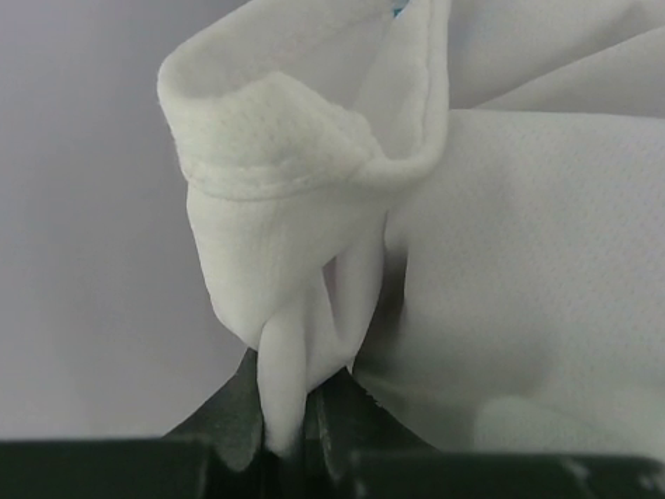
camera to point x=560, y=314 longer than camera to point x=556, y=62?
No
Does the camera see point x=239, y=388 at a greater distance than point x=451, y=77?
No
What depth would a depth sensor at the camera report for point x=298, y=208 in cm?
9
